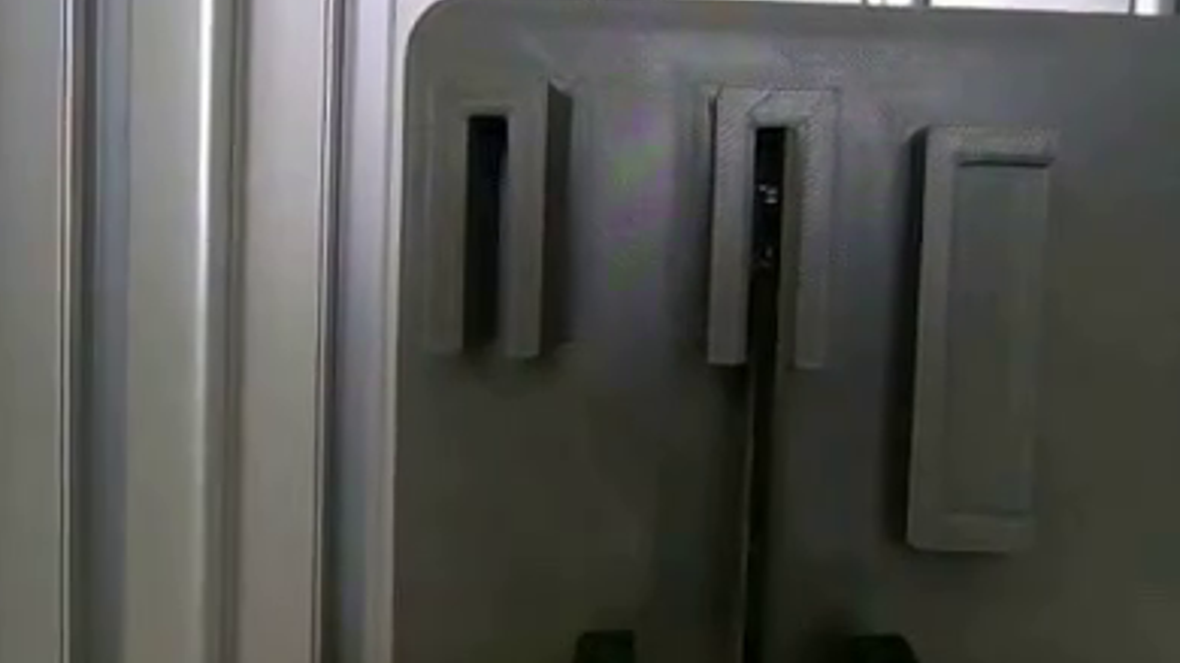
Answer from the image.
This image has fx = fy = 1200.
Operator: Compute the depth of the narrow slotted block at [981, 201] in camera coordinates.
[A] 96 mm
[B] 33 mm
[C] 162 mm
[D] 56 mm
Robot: [C]
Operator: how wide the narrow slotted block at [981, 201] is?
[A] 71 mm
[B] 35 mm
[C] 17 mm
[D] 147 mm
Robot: [C]
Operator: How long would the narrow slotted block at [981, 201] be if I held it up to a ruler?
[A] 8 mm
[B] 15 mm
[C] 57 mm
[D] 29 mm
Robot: [C]
